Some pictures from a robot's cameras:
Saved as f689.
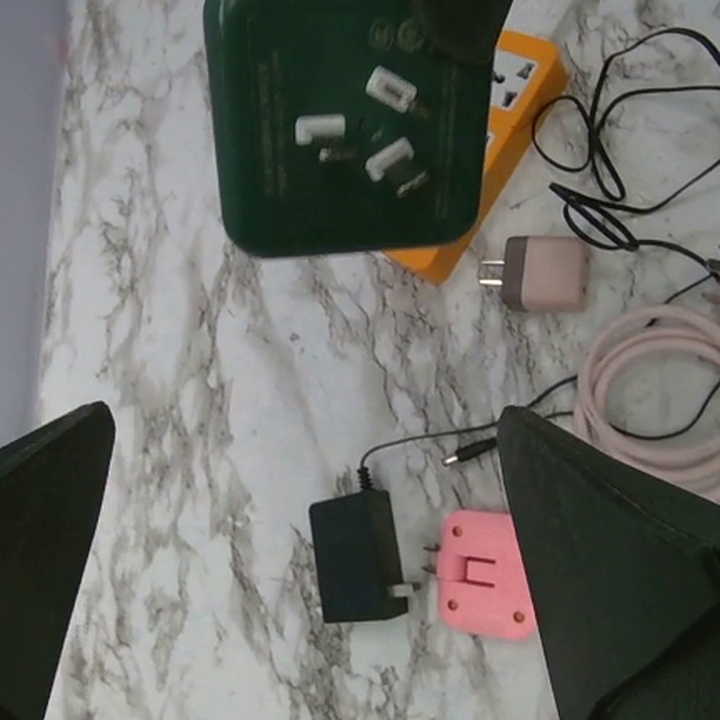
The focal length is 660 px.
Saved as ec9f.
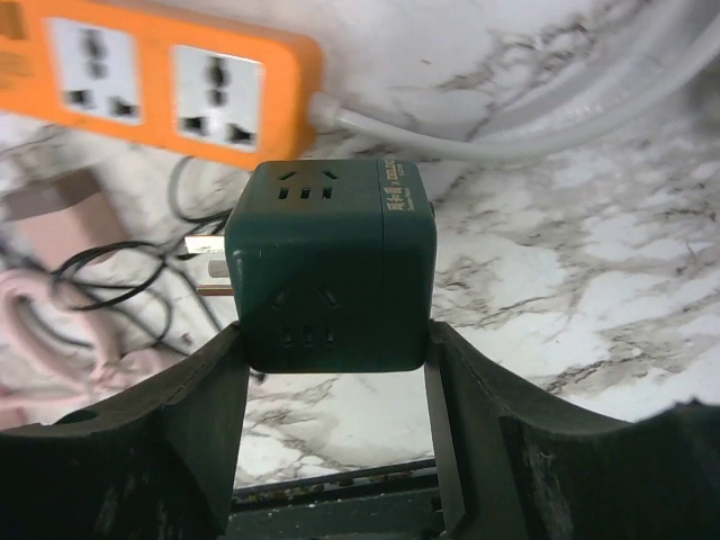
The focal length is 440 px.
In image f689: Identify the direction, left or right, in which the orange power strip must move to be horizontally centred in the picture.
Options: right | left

left

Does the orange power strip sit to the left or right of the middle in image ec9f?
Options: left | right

left

